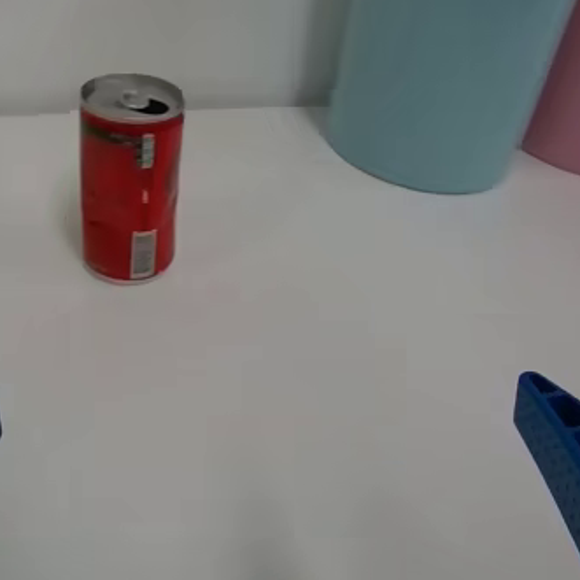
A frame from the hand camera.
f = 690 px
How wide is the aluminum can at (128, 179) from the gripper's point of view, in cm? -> 5 cm
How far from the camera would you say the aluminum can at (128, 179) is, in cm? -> 34 cm
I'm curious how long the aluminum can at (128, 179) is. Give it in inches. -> 4 in
